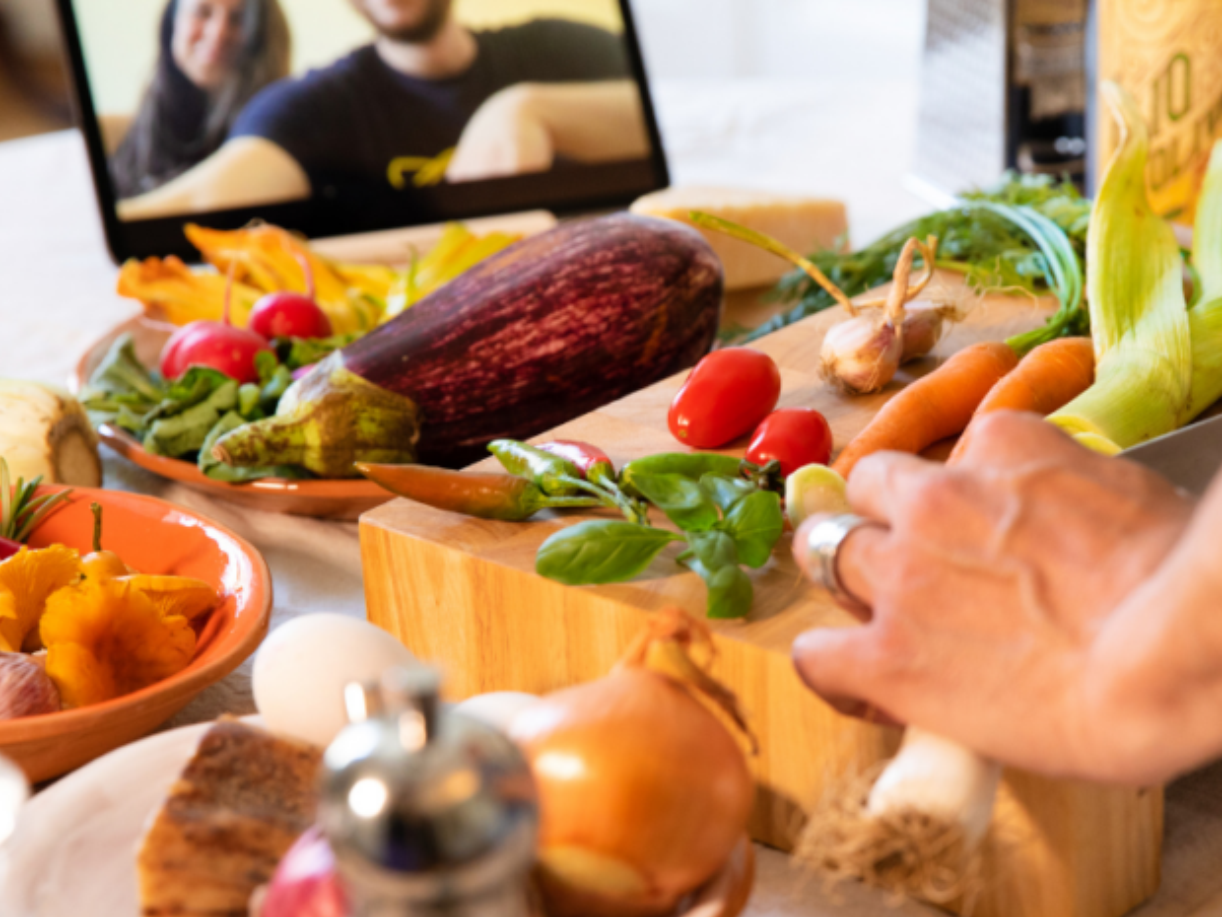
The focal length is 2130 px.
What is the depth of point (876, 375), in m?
0.975
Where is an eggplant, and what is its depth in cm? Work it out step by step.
Position in the image: (503, 352)
Edges: (225, 460), (716, 263)
Span in pixels = √((716 - 225)² + (460 - 263)²) = 529 px
Real span ≈ 25.9 cm
Distance = focal length · real span / span in pixels = 2130 · 25.9 / 529 = 104.3 cm
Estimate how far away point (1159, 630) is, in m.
0.579
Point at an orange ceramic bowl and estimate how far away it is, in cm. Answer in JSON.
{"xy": [148, 557], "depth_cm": 88.6}
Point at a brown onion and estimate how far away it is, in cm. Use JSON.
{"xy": [635, 779], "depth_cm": 62.9}
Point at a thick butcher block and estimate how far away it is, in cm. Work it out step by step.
Position in the image: (795, 730)
Edges: (383, 505), (1154, 856)
Span in pixels = √((1154 - 383)² + (856 - 505)²) = 847 px
Real span ≈ 30.9 cm
Distance = focal length · real span / span in pixels = 2130 · 30.9 / 847 = 77.7 cm
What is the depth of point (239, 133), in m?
1.346
